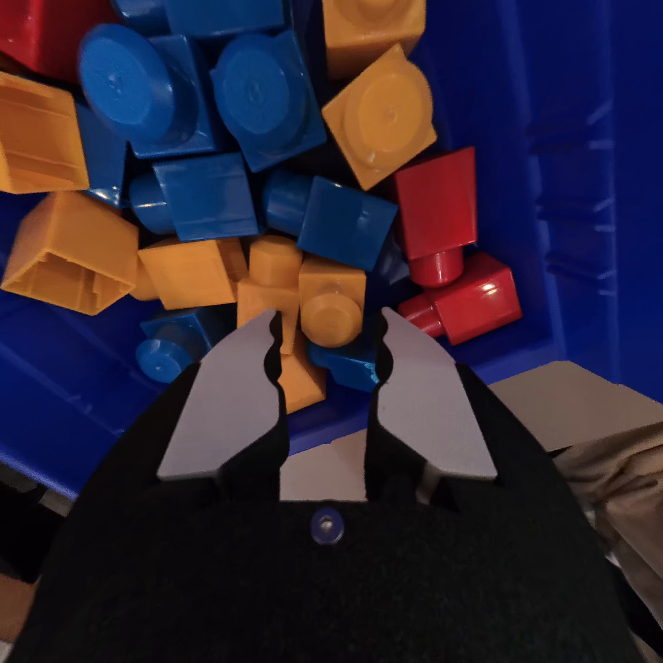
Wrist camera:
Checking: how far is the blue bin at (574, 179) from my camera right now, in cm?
8.4

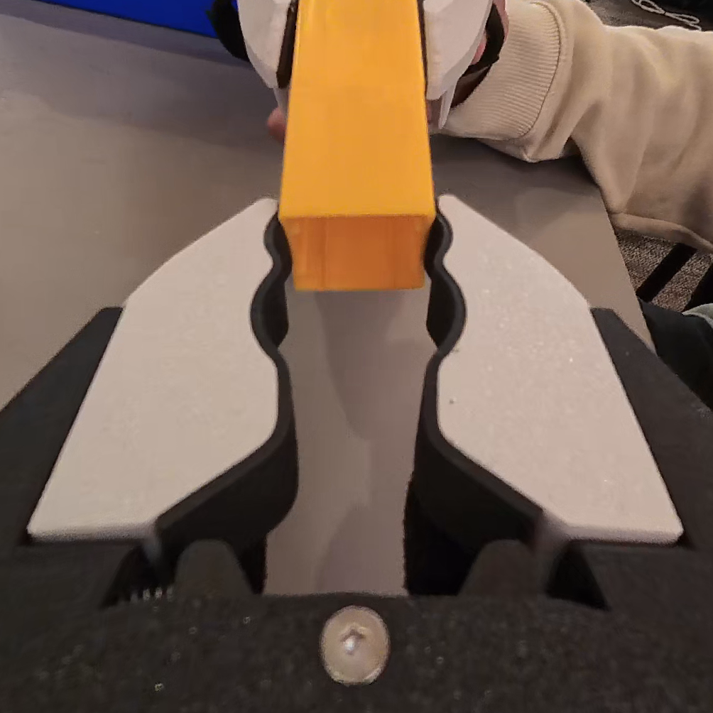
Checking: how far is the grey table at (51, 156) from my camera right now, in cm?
28.5

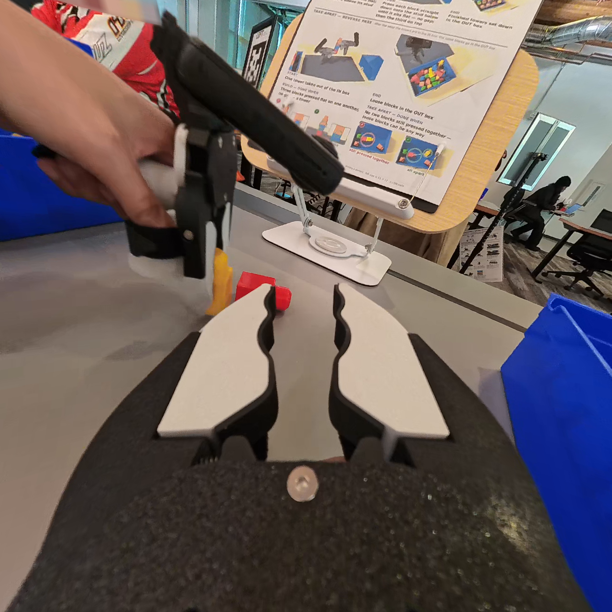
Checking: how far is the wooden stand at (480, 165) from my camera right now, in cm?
31.0

